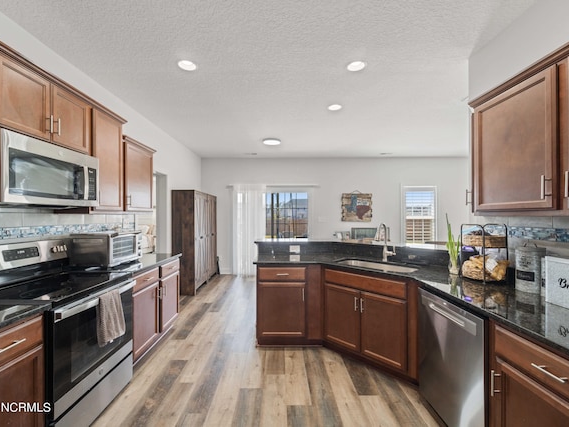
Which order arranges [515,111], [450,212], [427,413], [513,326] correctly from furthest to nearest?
1. [450,212]
2. [427,413]
3. [515,111]
4. [513,326]

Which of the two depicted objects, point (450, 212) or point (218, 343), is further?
point (450, 212)

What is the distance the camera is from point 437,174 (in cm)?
656

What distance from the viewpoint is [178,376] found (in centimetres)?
240

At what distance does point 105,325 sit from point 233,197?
4.68 m

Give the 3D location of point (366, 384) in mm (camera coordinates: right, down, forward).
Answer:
(638, 1336, 2290)

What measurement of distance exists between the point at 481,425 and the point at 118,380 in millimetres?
2296

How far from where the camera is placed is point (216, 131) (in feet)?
14.4

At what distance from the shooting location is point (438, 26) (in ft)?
6.45

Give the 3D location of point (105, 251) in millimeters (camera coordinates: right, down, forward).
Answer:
(-1451, 308, 2344)

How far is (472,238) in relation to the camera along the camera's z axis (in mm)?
2066

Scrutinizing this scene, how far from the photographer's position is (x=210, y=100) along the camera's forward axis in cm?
320

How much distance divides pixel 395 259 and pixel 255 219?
3862 mm

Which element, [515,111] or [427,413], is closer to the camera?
[515,111]

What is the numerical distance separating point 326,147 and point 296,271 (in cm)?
322

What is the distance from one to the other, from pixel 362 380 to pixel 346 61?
8.48ft

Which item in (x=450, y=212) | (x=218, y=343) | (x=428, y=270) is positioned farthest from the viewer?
(x=450, y=212)

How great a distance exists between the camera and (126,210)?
285 cm

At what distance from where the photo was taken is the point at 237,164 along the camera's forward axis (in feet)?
21.2

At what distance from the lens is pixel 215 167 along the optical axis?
21.2ft

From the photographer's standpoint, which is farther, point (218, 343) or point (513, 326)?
point (218, 343)

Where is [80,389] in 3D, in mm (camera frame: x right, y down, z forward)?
(-1204, 1037, 1705)

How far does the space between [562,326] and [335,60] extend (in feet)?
7.19
